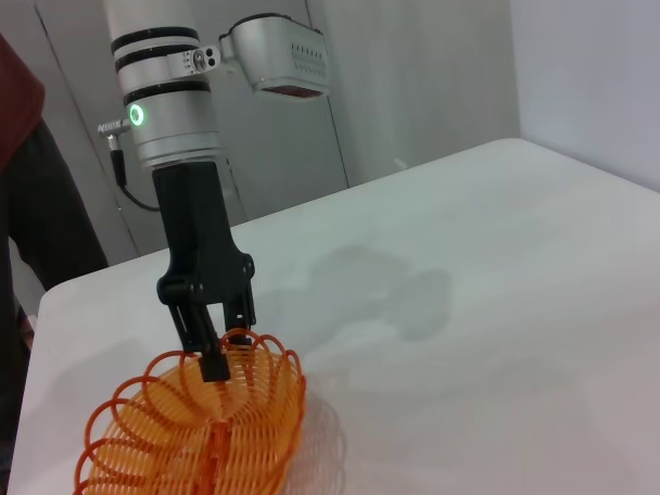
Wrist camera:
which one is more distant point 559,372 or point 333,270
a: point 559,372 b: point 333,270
b
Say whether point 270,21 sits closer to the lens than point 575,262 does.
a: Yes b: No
a
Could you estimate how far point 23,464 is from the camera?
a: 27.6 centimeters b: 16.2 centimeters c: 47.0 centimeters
c
